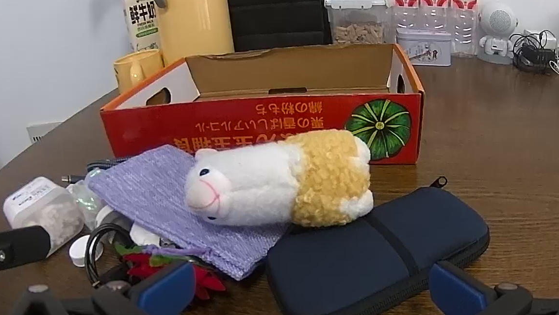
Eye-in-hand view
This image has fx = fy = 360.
how long the plush sheep in real life
(in cm) -> 11.0 cm
Width across the plush sheep, please. (in cm) -> 4.7 cm
which is nearer, the red cardboard box or the navy pouch -> the navy pouch
dist the plush sheep at (311, 179) to the navy pouch at (336, 277)? (in cm) -> 5.7 cm
